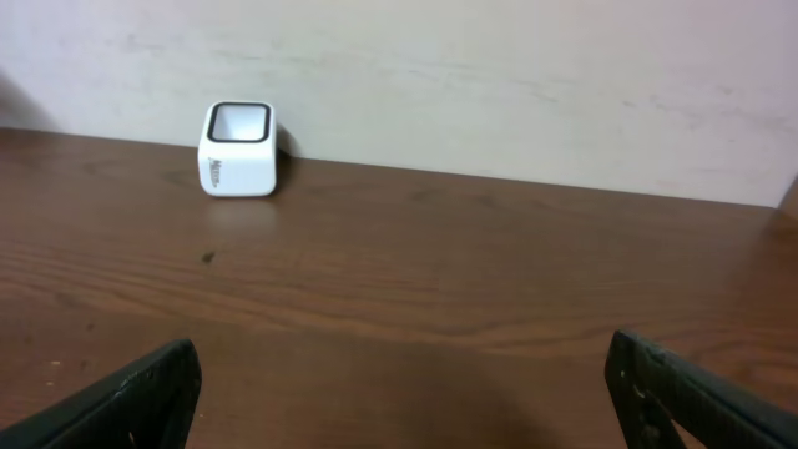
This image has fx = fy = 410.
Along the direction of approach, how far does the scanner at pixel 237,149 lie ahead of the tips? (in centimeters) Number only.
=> 38.2
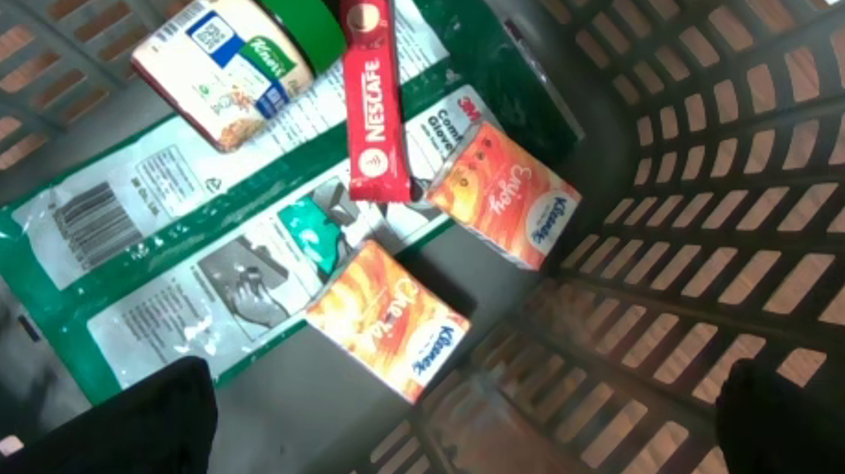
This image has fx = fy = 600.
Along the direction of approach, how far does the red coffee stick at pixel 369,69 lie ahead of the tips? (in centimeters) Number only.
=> 26.0
